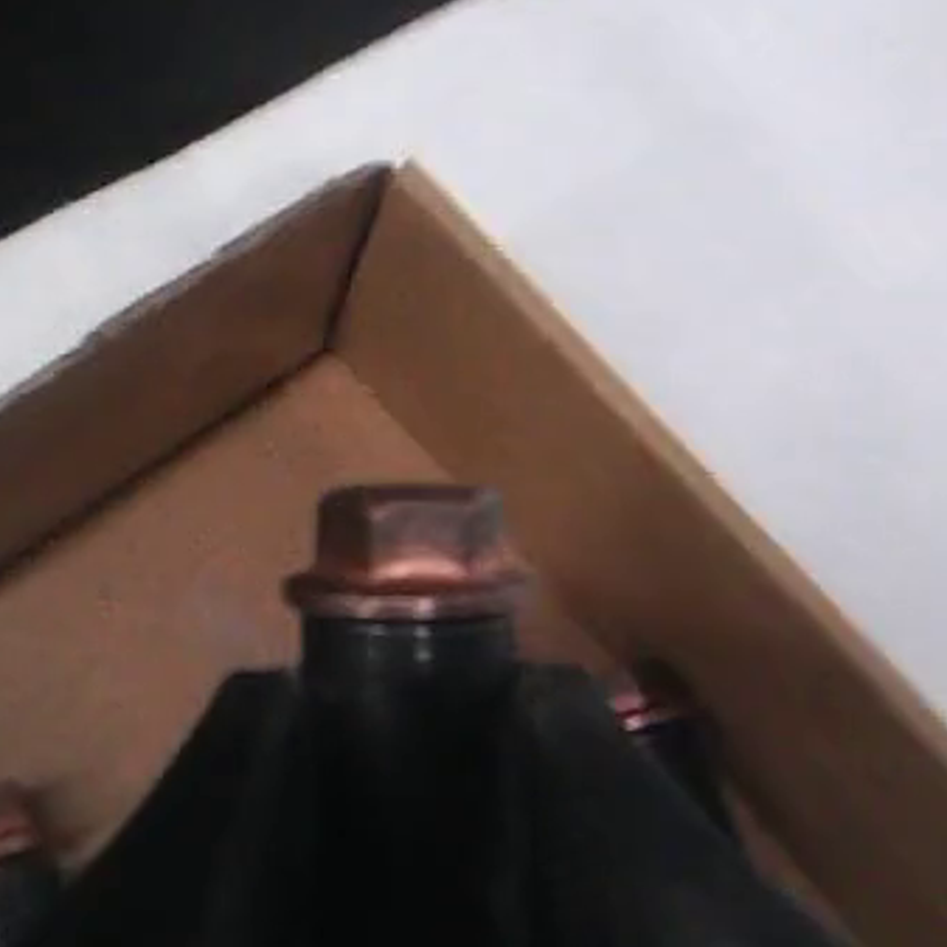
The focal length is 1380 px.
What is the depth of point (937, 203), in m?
0.282
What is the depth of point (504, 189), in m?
0.267
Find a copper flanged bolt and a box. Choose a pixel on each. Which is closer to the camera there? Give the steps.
Copper flanged bolt: at (406, 552), depth ≈ 10.7 cm
Box: at (26, 608), depth ≈ 21.4 cm
Comparison: 10.7 < 21.4
Closer to the camera: copper flanged bolt
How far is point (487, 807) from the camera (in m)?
0.104
